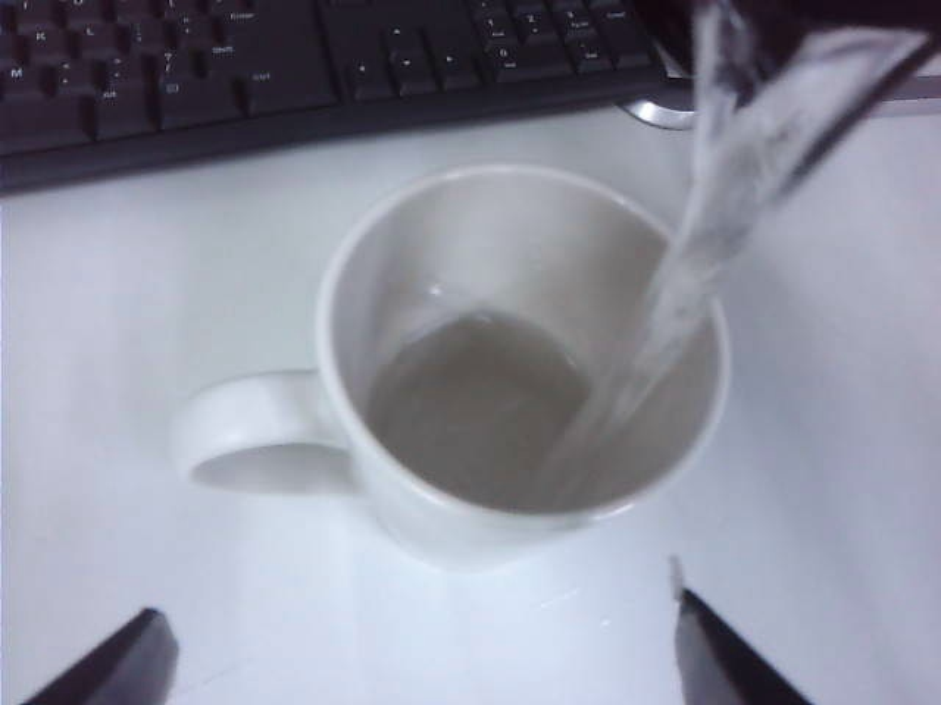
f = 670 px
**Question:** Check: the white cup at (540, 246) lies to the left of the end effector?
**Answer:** no

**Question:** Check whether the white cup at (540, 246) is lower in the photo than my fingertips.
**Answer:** no

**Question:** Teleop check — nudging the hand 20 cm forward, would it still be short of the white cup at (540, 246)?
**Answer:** no

